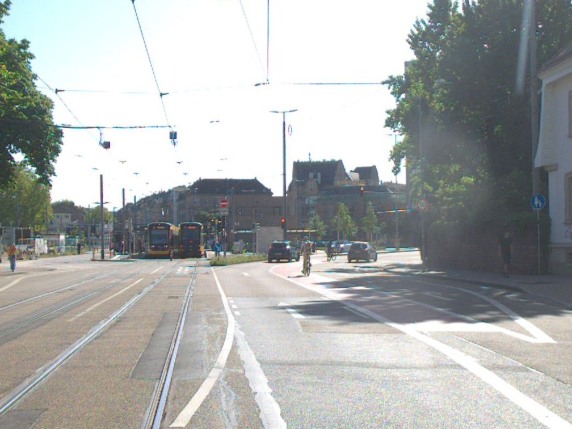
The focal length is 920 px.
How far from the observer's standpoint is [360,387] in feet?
31.9

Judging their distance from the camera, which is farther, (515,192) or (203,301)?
(515,192)

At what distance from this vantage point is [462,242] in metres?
48.2

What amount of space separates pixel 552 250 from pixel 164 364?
2915cm

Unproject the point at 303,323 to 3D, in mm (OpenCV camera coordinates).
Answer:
(333, 1966, 17334)

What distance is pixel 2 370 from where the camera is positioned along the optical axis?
1106 centimetres

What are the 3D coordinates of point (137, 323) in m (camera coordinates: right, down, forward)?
(-2.86, 2.00, 17.67)

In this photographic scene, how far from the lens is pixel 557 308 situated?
843 inches

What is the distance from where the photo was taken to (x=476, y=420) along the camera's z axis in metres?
8.26

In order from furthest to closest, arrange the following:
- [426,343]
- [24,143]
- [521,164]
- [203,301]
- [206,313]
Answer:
[24,143], [521,164], [203,301], [206,313], [426,343]

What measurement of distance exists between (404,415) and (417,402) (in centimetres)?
78

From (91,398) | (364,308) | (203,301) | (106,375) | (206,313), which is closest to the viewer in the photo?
(91,398)

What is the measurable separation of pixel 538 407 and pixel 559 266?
29354 millimetres

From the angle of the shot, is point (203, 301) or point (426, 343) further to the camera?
point (203, 301)

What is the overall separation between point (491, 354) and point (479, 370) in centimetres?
167

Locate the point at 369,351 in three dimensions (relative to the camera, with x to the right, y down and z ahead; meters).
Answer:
(1.19, 1.87, 13.06)

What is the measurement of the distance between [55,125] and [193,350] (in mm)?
37520

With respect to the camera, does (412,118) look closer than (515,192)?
No

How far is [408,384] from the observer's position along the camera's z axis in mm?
10117

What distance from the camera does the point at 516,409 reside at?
872 cm

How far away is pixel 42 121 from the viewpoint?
4617 cm

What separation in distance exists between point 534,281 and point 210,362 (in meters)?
21.8

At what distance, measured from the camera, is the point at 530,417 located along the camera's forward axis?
27.2ft
